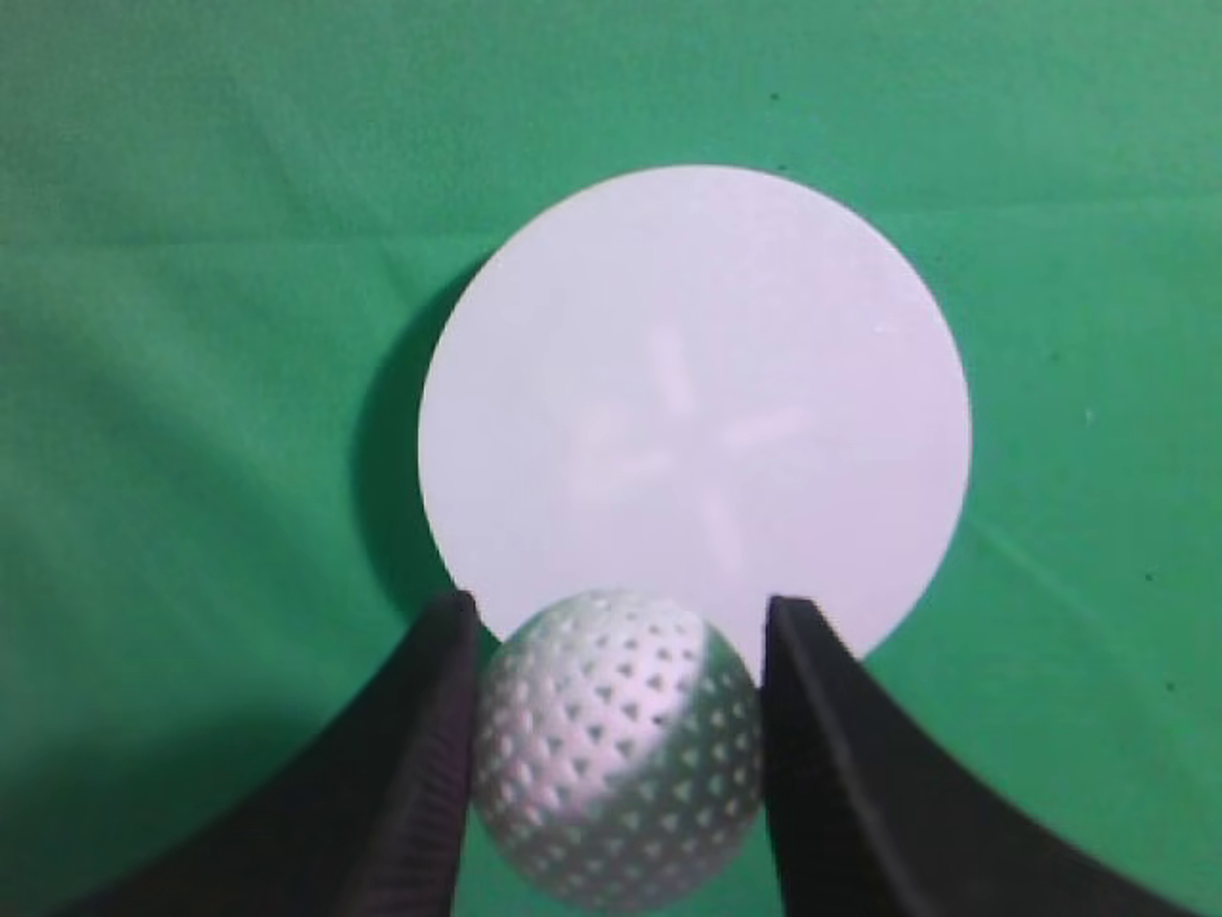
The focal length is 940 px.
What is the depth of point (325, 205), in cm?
22.1
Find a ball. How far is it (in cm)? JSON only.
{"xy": [617, 721], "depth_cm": 10.6}
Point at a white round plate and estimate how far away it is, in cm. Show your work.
Pixel: (697, 390)
Endpoints: (428, 374), (969, 455)
Apparent span = √((969 - 428)² + (455 - 374)²) = 547 px
True span ≈ 12.0 cm
Distance = focal length · true span / apparent span = 940 · 12.0 / 547 = 20.6 cm
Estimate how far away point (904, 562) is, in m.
0.209
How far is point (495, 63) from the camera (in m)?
0.214
